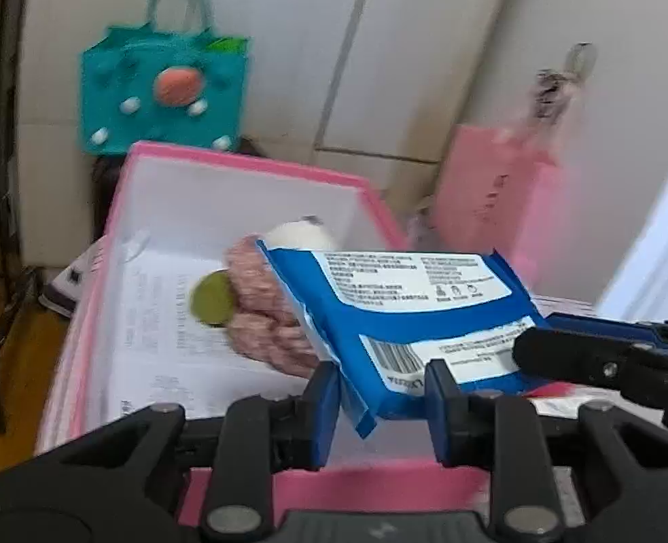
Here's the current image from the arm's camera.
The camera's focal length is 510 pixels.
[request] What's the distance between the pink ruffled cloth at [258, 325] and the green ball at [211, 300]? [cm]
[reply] 4.8 centimetres
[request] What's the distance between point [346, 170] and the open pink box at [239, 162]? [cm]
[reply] 86.9 centimetres
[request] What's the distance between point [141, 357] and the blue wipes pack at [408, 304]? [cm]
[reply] 23.4 centimetres
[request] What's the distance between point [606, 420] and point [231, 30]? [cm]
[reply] 104.8 centimetres
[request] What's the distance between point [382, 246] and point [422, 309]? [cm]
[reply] 21.0 centimetres
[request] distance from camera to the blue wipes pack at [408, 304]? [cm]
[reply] 19.0 centimetres
